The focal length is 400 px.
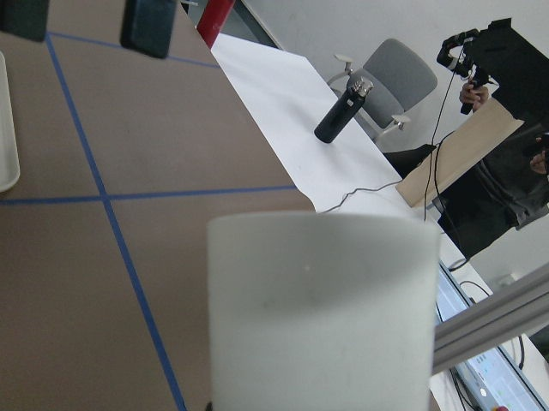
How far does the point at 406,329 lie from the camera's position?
3.95 inches

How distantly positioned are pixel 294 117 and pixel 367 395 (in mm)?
1231

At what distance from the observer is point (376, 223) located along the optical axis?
9.6cm

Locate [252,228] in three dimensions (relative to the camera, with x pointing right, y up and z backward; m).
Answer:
(-0.006, -0.006, -0.100)

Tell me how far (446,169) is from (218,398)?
1.250m

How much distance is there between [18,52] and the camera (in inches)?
26.22

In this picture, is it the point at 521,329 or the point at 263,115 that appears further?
the point at 263,115

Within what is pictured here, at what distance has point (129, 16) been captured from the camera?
166 mm

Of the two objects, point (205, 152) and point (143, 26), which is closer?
point (143, 26)

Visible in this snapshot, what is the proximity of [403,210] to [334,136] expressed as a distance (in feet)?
1.056

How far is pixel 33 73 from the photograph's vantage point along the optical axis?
654 millimetres

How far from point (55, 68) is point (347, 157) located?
0.876 m

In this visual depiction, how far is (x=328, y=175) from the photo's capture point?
1.164 m

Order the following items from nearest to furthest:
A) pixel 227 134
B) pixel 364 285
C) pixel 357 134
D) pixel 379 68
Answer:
pixel 364 285 < pixel 227 134 < pixel 357 134 < pixel 379 68

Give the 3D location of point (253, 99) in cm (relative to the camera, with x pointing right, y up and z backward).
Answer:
(-6.8, 32.1, -121.8)

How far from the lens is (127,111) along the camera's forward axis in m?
0.714

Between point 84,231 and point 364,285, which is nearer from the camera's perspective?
point 364,285

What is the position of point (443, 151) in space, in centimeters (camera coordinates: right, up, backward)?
(51.7, 16.1, -122.4)

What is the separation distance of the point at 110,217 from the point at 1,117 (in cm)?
21.4

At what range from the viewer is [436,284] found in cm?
11.4

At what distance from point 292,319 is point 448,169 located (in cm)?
124.9

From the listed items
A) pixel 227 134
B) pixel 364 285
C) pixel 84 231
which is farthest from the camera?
pixel 227 134

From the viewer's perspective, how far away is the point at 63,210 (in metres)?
0.522
